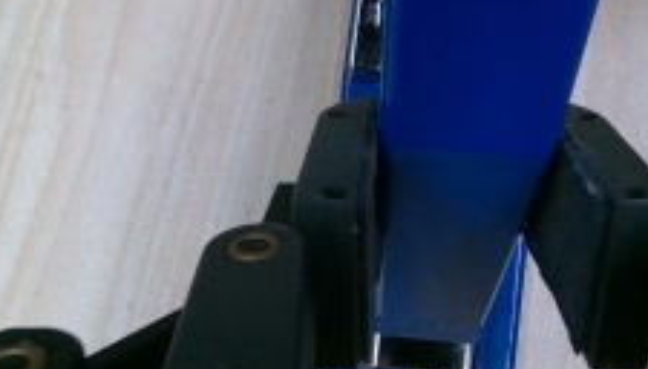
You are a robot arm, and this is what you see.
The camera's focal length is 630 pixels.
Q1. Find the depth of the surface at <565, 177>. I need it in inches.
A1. Roughly 3.2 in

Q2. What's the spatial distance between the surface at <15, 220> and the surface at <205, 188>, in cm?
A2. Roughly 5.3 cm

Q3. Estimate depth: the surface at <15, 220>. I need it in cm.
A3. Roughly 18.9 cm

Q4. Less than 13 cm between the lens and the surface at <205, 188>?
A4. No

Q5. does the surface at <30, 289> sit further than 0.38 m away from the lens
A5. No

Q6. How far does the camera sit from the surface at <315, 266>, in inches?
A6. Roughly 3.0 in

